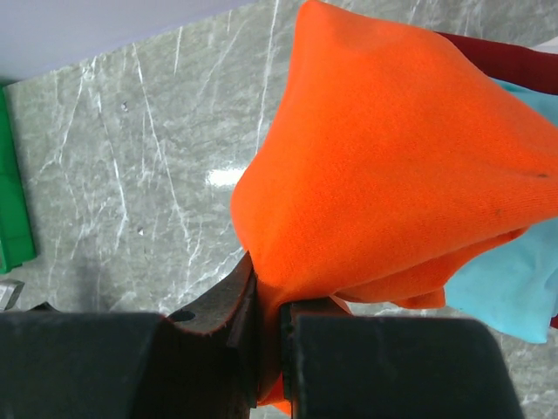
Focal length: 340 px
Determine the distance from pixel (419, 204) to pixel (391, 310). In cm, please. roughly 32.2 cm
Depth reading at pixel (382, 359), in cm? roughly 3.1 cm
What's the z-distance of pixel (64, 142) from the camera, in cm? roughly 60.1 cm
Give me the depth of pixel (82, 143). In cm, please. roughly 58.1 cm
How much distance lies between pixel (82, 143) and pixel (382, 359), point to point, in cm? roughly 66.8 cm
